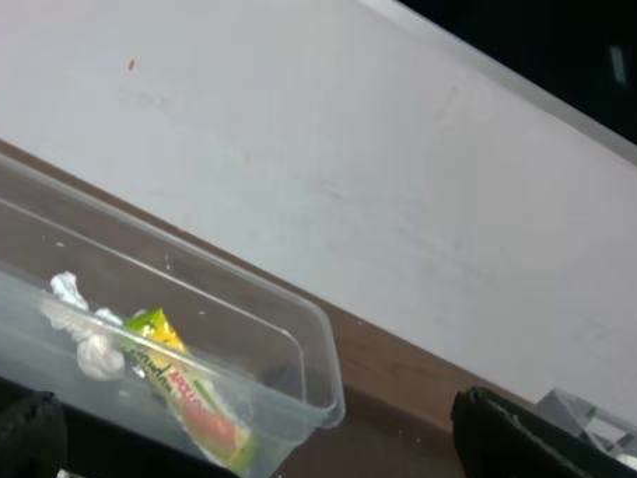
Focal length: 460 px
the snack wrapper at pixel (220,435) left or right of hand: left
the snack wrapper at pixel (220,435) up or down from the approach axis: down
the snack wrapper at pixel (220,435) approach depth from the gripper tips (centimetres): 12.4
